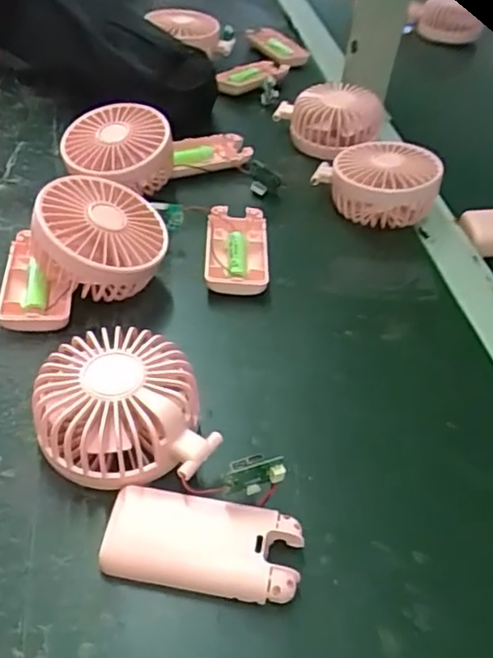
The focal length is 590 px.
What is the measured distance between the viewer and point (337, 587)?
0.286 meters

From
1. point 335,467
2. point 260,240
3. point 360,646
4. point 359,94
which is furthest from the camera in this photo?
point 359,94

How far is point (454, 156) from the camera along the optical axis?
1163mm

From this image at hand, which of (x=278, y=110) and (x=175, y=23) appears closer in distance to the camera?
(x=278, y=110)

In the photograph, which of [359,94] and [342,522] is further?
[359,94]

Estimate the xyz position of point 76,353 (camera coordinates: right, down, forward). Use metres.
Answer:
(-0.093, 0.013, 0.323)

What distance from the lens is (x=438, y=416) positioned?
36.5 cm

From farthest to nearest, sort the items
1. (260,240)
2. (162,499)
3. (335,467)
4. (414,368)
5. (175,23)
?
(175,23) > (260,240) > (414,368) > (335,467) > (162,499)

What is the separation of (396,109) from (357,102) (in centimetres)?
53.6

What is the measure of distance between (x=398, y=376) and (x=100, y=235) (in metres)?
0.216

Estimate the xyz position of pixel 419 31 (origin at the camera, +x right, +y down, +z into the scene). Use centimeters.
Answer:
(25.7, -44.2, 89.4)

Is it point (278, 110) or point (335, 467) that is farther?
point (278, 110)

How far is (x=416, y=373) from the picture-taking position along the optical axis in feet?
1.282

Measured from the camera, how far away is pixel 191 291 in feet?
1.428

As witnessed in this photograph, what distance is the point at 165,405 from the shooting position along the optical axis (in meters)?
0.301

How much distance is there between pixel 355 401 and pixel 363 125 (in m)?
0.316

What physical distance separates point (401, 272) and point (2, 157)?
14.06 inches

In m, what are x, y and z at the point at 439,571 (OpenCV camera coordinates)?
(0.099, 0.124, 0.300)

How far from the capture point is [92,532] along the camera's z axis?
298mm

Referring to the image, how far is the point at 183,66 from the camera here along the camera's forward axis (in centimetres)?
55.1

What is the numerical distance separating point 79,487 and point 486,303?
31.6cm

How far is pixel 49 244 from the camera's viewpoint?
1.218 feet

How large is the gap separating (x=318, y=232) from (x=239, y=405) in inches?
7.54
